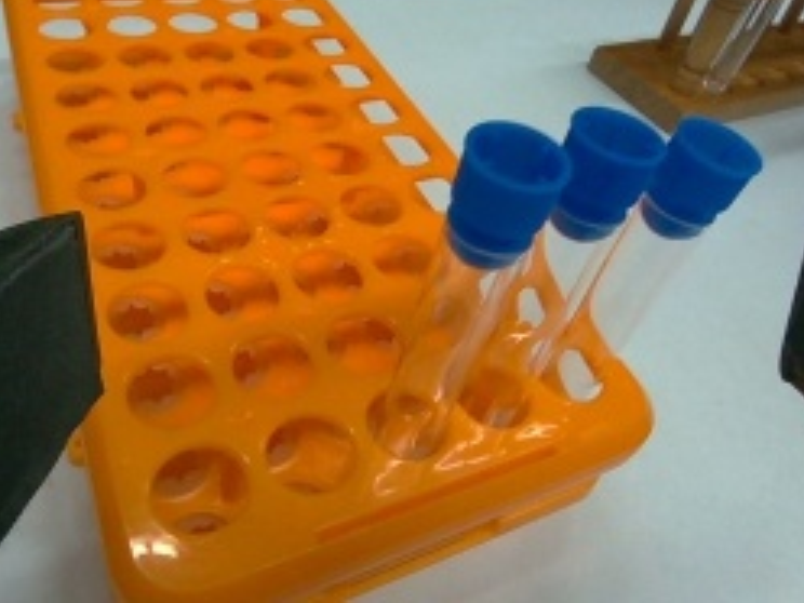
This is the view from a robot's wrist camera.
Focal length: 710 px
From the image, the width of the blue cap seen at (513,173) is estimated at 1.4 cm.
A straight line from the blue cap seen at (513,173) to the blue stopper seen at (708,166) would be 4.2 cm long.
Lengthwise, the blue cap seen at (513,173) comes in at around 2.3 cm.
